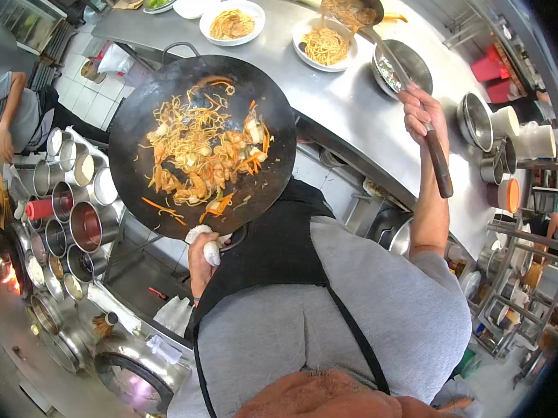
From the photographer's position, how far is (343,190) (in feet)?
4.650

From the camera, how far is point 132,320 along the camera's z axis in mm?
572

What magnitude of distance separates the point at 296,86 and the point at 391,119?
31.0cm

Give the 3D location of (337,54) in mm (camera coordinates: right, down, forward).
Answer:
(184, -444, 494)

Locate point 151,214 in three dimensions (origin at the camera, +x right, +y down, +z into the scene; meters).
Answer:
(-0.282, 0.014, 0.422)

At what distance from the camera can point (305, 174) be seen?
140.1 cm

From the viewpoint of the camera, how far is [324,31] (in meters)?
0.473

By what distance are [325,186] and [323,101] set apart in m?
0.888

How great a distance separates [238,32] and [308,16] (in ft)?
0.775

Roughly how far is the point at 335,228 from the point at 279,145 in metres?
0.233

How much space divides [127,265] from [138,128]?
861mm

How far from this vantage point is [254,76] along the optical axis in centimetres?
44.5

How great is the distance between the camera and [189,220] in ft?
1.468

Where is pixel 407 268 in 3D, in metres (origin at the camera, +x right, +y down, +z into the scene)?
(0.161, 0.075, 0.227)

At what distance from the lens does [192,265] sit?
1.248 ft

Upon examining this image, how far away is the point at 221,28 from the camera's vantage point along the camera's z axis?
455 mm

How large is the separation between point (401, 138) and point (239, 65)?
0.515m

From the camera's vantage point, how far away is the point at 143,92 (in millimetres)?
401
